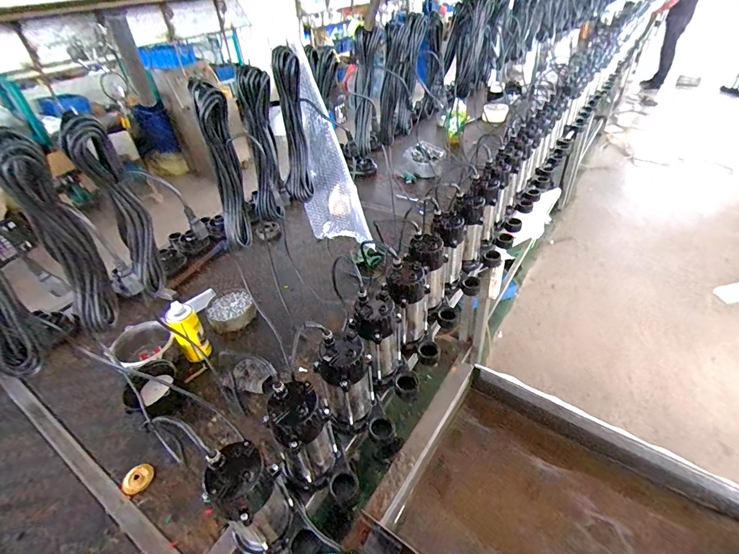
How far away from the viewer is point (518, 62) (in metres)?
2.448

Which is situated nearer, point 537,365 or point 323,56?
point 323,56

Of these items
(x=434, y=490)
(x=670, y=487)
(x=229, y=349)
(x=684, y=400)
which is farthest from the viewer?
(x=684, y=400)

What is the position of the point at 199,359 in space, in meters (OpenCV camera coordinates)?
(-0.441, 0.214, 0.968)

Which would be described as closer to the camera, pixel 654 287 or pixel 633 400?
pixel 633 400

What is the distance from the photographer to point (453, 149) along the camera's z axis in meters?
1.733

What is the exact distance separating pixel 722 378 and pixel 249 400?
6.850ft

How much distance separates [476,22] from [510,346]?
1.467 meters

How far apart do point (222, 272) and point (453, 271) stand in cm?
79.4

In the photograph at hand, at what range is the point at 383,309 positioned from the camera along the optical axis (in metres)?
0.776

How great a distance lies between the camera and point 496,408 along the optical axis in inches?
35.89

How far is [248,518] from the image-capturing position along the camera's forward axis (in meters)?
0.534

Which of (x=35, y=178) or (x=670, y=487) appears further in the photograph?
(x=670, y=487)

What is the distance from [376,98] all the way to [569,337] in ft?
5.214

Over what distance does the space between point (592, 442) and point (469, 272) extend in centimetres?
56.3

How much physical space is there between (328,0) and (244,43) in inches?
11.14

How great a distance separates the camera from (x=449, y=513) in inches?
33.29

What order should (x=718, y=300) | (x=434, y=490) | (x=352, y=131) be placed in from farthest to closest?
(x=718, y=300), (x=352, y=131), (x=434, y=490)

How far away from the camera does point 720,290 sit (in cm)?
206.9

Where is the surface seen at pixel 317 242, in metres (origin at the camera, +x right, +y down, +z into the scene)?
(-0.193, -0.130, 1.391)

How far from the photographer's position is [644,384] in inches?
68.59

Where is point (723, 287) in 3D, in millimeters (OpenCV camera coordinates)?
(1962, 61, 2073)

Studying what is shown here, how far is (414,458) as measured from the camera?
772 mm
